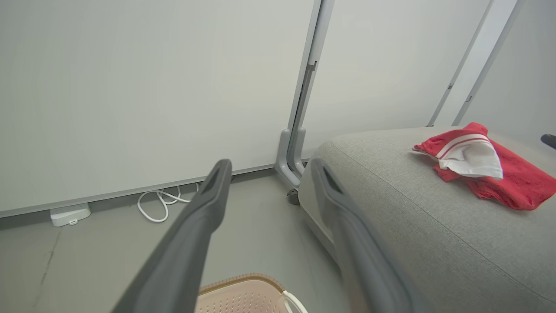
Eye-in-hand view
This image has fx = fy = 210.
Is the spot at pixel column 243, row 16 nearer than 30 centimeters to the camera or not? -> No.
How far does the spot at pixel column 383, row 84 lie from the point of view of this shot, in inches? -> Roughly 38.6 inches.
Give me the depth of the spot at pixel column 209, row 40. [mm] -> The depth is 550 millimeters.
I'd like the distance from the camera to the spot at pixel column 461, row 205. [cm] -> Close to 36.3 centimeters.
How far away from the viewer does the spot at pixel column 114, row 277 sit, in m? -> Approximately 0.491 meters.
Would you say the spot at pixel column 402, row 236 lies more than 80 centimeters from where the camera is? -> No.
